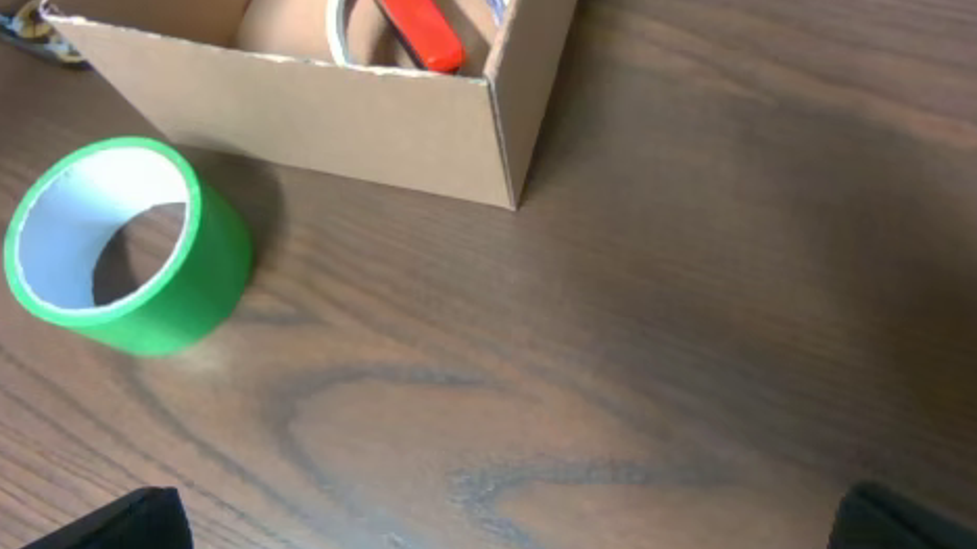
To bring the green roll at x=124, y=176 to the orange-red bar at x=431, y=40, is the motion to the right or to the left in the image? Right.
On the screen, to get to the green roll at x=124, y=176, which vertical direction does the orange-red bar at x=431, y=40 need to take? Down.
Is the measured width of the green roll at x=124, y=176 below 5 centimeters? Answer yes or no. No.
